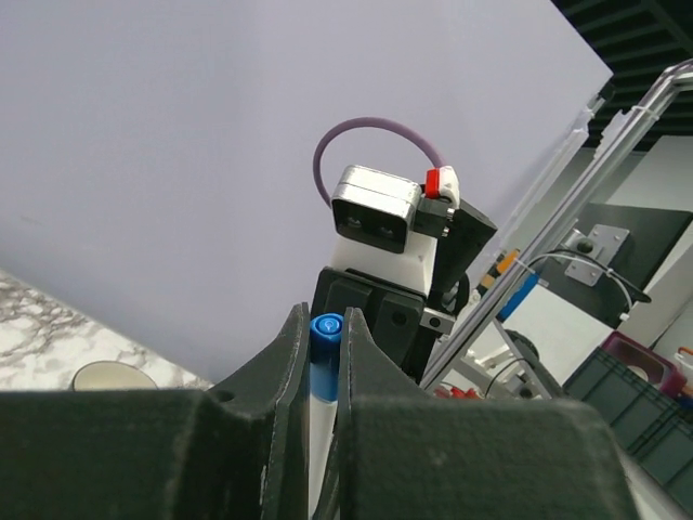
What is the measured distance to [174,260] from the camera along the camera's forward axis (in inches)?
30.46

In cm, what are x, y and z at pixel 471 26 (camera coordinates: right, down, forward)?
(21.7, -42.4, 74.6)

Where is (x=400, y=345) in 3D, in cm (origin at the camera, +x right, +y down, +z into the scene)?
(2.6, 4.1, 21.8)

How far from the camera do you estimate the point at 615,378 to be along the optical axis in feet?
7.876

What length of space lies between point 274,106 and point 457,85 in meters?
0.336

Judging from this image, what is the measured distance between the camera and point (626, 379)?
2.340 meters

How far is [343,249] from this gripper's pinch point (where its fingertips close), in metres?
0.099

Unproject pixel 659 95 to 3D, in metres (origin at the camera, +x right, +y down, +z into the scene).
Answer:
(0.526, -0.287, 0.711)

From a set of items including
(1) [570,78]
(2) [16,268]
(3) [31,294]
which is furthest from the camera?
(1) [570,78]

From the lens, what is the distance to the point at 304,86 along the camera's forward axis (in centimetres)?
72.7

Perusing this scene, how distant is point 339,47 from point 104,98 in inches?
15.63

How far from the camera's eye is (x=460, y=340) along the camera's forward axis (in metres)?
0.824

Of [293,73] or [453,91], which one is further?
[453,91]

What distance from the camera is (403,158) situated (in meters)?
0.793

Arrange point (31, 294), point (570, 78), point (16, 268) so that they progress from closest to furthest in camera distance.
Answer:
point (31, 294) < point (16, 268) < point (570, 78)

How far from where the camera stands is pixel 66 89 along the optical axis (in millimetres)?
676

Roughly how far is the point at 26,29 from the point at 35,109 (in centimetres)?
11.6

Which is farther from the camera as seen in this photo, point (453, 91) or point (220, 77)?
point (453, 91)

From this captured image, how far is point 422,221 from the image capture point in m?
0.221

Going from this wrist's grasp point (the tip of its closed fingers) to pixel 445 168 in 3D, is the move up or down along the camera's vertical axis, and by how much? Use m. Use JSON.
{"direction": "up", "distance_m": 0.071}

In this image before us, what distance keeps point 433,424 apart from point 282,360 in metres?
0.067

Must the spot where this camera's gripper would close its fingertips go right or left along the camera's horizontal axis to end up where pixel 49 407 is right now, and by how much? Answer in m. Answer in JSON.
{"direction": "left", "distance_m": 0.018}

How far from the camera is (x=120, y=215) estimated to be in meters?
0.741

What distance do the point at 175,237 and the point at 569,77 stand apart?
0.805 m

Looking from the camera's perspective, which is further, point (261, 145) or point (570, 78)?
point (570, 78)

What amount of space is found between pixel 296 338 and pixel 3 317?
71.3 centimetres

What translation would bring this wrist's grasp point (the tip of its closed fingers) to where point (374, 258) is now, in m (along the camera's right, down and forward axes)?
(0.020, -0.023, 0.092)
